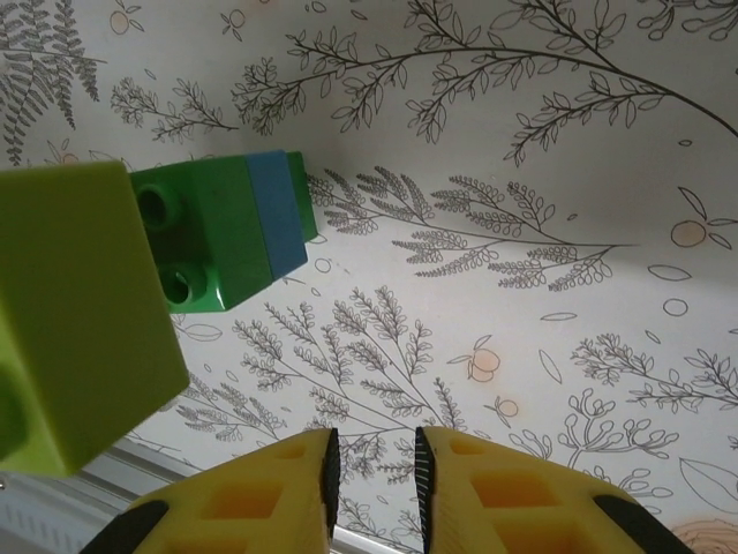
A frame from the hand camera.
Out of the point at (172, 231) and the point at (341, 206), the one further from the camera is the point at (341, 206).
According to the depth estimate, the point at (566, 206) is five inches from the camera.
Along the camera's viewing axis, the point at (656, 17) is five inches out.
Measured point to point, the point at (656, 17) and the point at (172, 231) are five inches apart.
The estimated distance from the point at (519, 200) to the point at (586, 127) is one inch.
